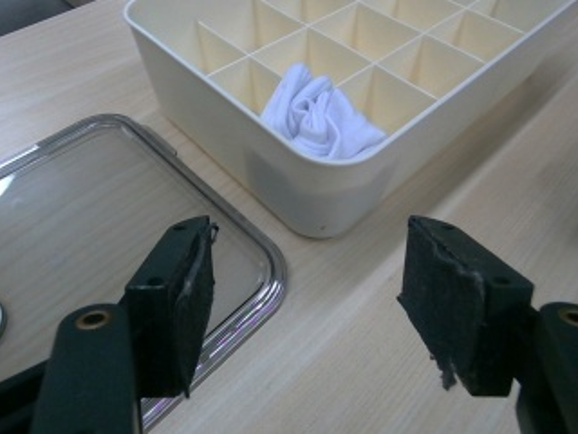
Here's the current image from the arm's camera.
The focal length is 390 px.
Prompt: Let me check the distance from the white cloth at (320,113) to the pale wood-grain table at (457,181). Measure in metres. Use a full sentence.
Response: A string stretched from the white cloth at (320,113) to the pale wood-grain table at (457,181) would measure 0.122 m.

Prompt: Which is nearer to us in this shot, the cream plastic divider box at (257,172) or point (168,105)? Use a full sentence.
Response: In the comparison between the cream plastic divider box at (257,172) and point (168,105), the closer to the camera is the cream plastic divider box at (257,172).

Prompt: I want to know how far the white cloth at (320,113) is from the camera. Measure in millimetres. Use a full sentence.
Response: The white cloth at (320,113) lies at roughly 210 mm from the camera.

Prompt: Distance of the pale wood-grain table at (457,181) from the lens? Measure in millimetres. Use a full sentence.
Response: Seen from the camera, the pale wood-grain table at (457,181) lies at a depth of 273 mm.

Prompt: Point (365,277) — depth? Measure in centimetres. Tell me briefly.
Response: Point (365,277) has a depth from the camera of 22.9 cm.

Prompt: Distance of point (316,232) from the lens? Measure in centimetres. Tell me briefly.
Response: In camera coordinates, point (316,232) has a depth of 22.9 cm.

